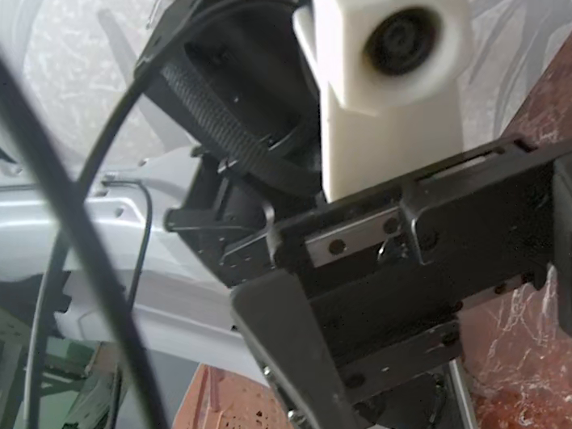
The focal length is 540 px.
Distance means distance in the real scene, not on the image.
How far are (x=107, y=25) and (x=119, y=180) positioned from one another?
0.413m

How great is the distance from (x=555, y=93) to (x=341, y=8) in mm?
522

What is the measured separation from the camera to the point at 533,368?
0.410 meters

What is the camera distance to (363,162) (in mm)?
191

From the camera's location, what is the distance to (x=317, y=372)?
147 mm

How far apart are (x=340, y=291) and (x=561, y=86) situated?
480mm

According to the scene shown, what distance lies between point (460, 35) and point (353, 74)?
0.030 meters

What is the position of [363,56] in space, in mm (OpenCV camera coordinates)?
(21, -36, 143)

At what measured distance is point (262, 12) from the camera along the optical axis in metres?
0.224

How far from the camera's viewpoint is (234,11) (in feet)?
0.722

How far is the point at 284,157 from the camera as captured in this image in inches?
9.69

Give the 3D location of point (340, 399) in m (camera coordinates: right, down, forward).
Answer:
(0.014, 0.046, 0.141)

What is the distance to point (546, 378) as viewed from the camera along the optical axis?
1.283 ft

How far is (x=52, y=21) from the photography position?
728 mm

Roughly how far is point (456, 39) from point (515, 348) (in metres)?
0.372

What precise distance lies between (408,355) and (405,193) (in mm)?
58

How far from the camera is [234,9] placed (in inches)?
8.66

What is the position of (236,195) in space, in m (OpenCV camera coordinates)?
(-0.022, -0.007, 0.301)
